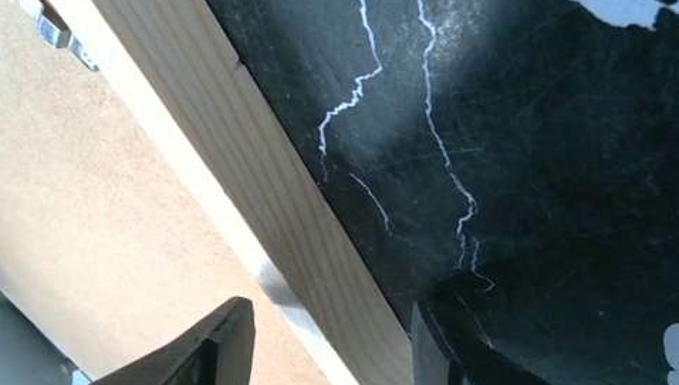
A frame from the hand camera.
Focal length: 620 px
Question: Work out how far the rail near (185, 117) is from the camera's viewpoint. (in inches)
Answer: 5.1in

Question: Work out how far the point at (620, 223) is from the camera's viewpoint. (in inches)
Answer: 3.7in

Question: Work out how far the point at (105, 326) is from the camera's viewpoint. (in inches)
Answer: 13.4in

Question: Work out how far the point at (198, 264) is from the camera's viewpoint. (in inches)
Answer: 8.0in

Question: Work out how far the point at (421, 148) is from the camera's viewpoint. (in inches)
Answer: 4.4in

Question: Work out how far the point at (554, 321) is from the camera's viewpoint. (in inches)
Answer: 4.8in

